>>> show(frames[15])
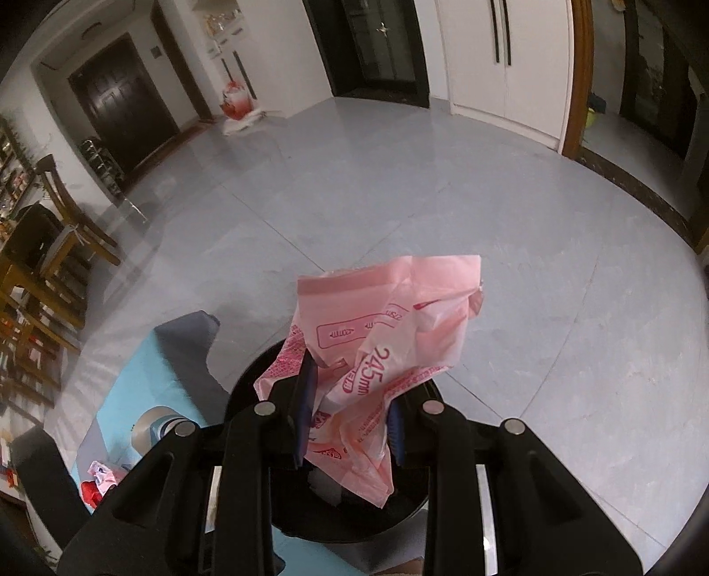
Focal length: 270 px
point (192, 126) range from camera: 304.4 cm
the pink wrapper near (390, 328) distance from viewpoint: 9.1 cm
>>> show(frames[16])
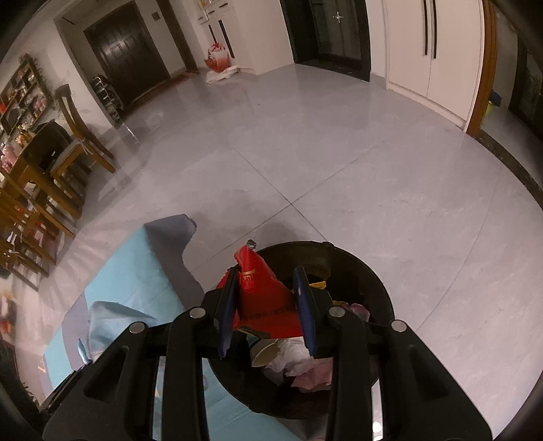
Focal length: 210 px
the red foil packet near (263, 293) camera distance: 10.4 cm
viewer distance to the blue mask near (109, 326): 11.5 cm
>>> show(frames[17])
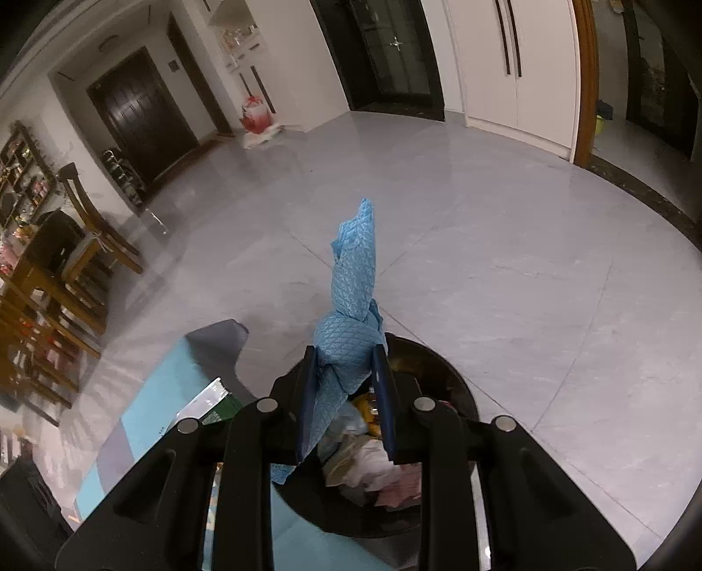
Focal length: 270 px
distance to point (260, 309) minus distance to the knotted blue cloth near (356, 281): 75.3 cm
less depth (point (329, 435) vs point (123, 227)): point (329, 435)
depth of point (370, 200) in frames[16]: 69.0 cm
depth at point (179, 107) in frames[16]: 172.4 cm
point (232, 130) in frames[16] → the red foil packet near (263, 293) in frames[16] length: 121.9 cm
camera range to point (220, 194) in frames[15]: 129.6 cm
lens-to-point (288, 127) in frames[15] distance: 162.6 cm
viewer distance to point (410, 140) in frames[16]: 81.2 cm
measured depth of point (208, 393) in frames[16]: 20.9 cm
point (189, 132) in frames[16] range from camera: 130.4 cm
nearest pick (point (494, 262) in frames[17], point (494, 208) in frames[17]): point (494, 262) in frames[17]
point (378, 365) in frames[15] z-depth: 8.7 cm
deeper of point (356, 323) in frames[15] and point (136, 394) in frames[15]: point (136, 394) in frames[15]
